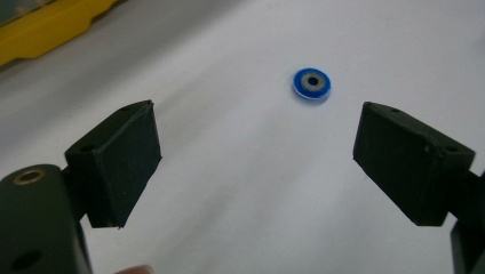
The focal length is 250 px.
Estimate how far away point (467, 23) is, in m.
0.228
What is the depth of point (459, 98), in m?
0.194
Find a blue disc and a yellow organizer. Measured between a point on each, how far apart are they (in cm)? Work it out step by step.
Blue disc: at (310, 80), depth ≈ 19.4 cm
Yellow organizer: at (39, 31), depth ≈ 19.2 cm
Offset across the image ≈ 21.5 cm
Depth offset = 19.4 - 19.2 = 0.2 cm
Total distance = sqrt(offset across the image^2 + depth offset^2) = sqrt(21.5^2 + 0.2^2) = 21.5 cm
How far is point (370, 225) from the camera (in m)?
0.154
